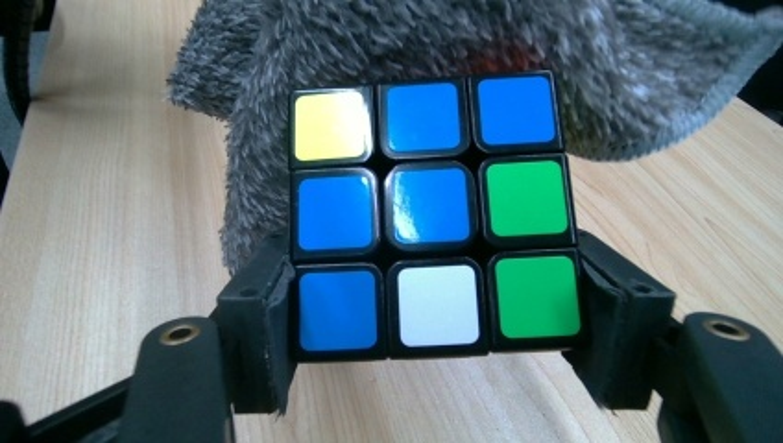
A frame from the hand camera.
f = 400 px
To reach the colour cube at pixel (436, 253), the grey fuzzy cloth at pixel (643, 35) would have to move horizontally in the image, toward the left.
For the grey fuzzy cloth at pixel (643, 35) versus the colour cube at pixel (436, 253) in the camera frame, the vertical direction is up.
